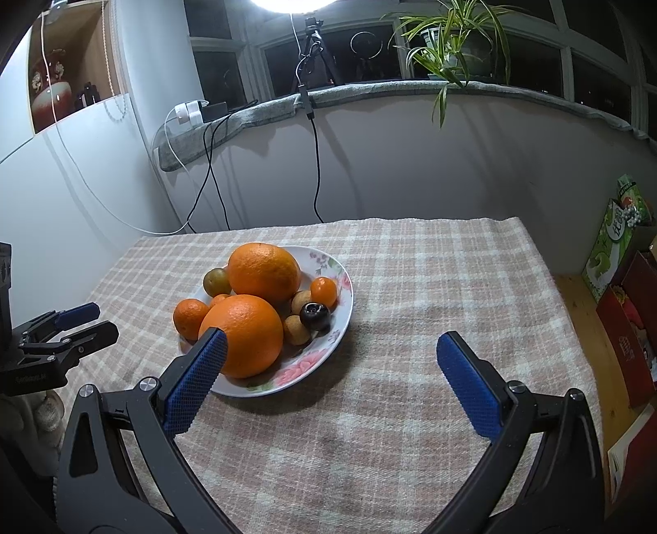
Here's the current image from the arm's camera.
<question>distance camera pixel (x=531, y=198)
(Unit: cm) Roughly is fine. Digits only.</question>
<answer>39</answer>
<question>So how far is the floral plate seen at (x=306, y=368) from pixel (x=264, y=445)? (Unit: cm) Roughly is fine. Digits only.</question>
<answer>7</answer>
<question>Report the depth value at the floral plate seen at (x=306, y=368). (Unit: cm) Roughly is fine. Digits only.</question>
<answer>17</answer>
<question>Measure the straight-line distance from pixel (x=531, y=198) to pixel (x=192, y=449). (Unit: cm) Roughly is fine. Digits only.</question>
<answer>66</answer>
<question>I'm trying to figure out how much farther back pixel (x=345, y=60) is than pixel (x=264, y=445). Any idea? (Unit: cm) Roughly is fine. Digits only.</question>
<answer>77</answer>
